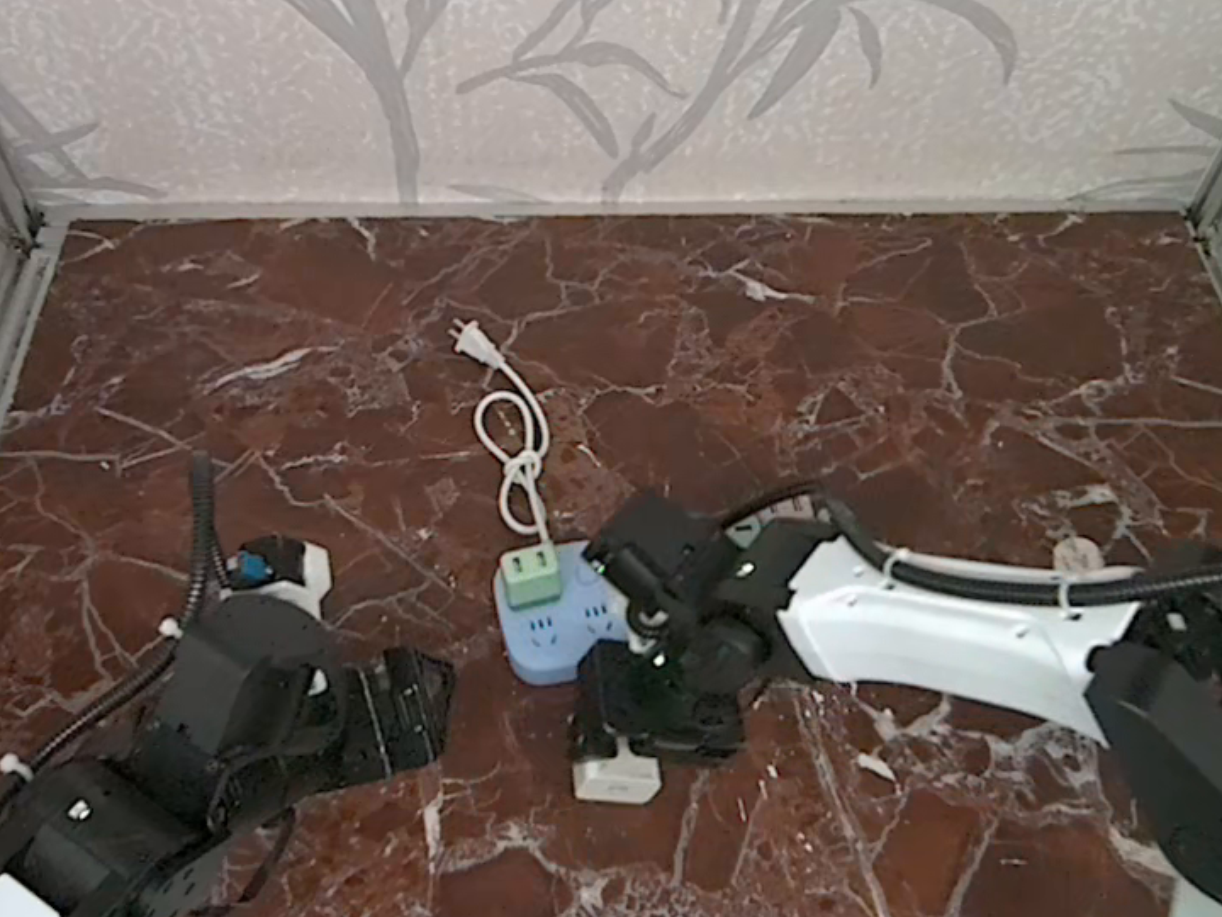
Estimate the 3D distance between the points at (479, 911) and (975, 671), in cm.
42.6
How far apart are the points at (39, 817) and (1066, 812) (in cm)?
67.7
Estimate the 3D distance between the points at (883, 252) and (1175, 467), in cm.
32.5
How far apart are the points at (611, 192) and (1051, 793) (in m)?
0.674
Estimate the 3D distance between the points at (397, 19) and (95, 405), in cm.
43.4
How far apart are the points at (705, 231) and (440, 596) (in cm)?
46.2
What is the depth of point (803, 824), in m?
0.865
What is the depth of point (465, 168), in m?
1.250
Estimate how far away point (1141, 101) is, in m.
1.200
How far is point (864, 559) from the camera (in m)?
0.631
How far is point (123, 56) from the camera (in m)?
1.135
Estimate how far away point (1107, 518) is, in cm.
102.5
